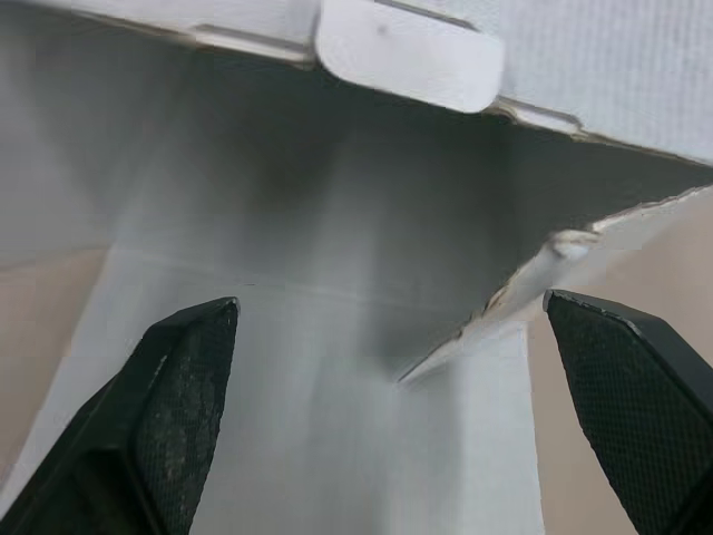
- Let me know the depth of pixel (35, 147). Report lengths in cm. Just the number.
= 9.2
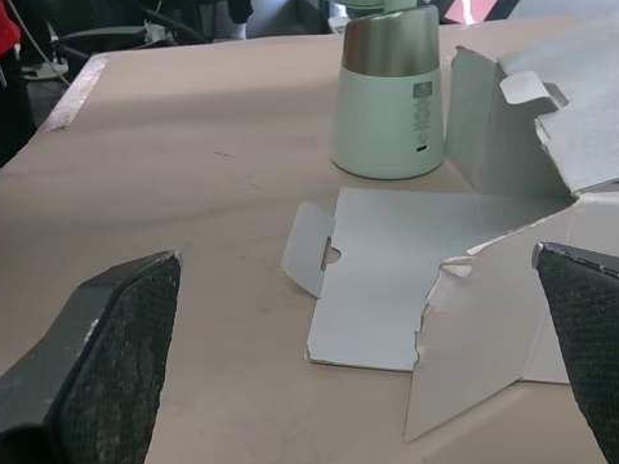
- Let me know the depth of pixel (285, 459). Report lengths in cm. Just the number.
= 18.1
